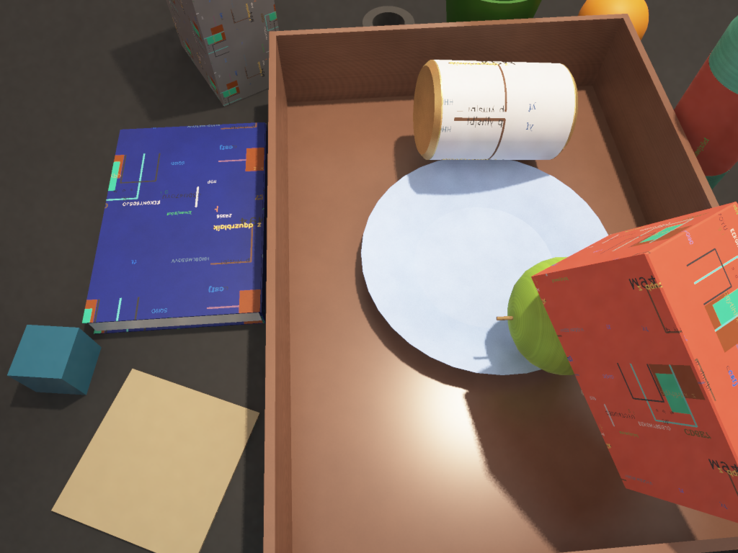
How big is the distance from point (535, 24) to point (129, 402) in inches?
16.99

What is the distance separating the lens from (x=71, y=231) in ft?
1.461

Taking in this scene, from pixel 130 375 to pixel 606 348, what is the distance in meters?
0.307

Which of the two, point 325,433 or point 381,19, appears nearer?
point 325,433

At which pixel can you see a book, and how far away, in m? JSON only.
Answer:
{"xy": [183, 230], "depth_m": 0.422}

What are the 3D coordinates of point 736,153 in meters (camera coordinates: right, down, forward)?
(0.269, -0.090, 0.403)

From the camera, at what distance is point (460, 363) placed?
1.209 ft

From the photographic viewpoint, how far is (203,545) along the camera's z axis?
33.5 cm

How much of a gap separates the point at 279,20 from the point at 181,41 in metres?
0.103

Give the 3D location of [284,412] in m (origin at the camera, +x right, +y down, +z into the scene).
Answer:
(-0.052, 0.084, 0.338)

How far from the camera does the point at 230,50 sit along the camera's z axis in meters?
0.469

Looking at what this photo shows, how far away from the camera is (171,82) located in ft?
1.733

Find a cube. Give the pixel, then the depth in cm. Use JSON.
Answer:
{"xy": [55, 360], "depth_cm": 35.5}

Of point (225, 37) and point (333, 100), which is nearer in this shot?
point (225, 37)

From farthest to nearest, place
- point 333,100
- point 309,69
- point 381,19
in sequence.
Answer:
1. point 381,19
2. point 333,100
3. point 309,69

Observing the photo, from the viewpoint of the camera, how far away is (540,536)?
336mm

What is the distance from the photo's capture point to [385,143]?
1.600 ft

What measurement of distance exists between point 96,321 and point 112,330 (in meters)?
0.019

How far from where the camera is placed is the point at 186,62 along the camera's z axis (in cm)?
54.2
